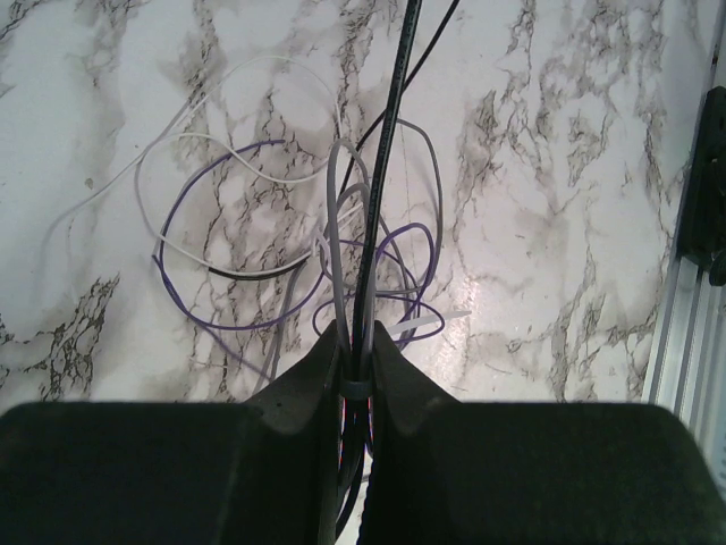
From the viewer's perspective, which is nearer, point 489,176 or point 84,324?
point 84,324

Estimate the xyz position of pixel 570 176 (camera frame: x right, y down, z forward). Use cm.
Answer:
(17.4, -8.2, 37.1)

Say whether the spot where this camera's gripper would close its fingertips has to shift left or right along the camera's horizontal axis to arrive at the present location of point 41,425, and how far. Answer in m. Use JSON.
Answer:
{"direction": "left", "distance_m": 0.018}

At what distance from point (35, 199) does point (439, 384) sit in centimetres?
26.3

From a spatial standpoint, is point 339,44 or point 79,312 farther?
point 339,44

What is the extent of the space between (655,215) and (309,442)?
1.440 feet

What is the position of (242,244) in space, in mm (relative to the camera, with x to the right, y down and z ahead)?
(-73, -18, 271)

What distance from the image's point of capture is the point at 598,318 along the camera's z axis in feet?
1.166

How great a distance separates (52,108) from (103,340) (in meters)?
0.134

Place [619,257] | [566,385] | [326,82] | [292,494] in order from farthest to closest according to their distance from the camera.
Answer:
[619,257]
[566,385]
[326,82]
[292,494]

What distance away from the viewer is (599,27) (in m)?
0.417

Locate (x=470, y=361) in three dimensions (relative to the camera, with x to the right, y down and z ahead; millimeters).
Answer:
(75, 61, 310)

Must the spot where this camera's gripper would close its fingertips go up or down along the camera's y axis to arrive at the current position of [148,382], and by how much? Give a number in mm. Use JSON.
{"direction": "down", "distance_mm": 41}

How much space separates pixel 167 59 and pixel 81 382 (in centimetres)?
19.7

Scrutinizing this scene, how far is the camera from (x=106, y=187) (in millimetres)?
250

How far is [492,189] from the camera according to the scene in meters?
0.342

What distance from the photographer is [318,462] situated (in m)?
0.074

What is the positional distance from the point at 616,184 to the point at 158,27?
0.377 metres

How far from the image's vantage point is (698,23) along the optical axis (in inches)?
18.57

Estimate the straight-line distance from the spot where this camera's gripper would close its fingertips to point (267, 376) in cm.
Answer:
13.1

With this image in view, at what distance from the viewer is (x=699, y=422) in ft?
1.231

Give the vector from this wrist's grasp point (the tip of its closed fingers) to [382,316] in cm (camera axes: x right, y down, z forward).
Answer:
(2.0, 1.0, 14.5)

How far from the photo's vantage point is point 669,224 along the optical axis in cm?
40.3

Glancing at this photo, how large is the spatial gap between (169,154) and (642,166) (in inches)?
15.70

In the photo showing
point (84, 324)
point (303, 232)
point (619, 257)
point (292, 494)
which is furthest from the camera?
point (619, 257)

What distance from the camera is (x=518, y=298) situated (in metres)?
0.333
